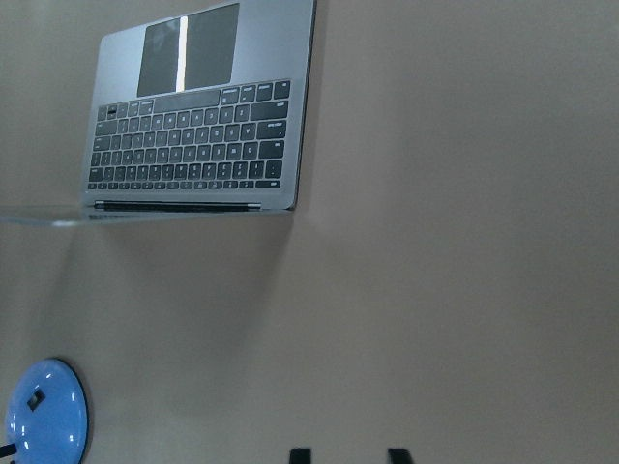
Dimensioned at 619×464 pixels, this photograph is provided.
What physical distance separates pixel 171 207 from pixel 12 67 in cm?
43.5

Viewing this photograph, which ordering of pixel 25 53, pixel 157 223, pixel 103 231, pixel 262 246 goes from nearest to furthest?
pixel 262 246
pixel 157 223
pixel 103 231
pixel 25 53

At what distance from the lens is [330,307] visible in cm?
36.7

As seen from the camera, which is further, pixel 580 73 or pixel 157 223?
pixel 157 223

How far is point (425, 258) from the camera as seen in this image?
1.094ft

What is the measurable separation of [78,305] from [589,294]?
0.513 m

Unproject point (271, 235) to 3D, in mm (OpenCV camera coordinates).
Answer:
(-36, 4, 403)

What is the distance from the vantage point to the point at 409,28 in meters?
0.361

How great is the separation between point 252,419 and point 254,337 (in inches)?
2.73

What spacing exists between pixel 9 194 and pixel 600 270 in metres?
0.706

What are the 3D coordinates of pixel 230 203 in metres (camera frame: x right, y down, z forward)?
(-0.075, -0.025, 0.420)

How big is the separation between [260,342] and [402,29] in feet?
0.954

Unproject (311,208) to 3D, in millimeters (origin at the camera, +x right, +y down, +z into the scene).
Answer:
(1, -19, 385)

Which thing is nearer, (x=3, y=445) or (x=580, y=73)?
(x=580, y=73)

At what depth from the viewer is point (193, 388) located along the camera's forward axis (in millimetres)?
427

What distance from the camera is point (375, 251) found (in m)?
0.353

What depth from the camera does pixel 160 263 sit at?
468mm

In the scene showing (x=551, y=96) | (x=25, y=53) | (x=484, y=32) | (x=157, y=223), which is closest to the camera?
(x=551, y=96)

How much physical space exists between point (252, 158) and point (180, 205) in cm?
9.7

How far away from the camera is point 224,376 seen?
411 millimetres

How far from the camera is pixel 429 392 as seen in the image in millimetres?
320

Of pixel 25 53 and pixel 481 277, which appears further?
pixel 25 53

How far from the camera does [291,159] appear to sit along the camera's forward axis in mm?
391
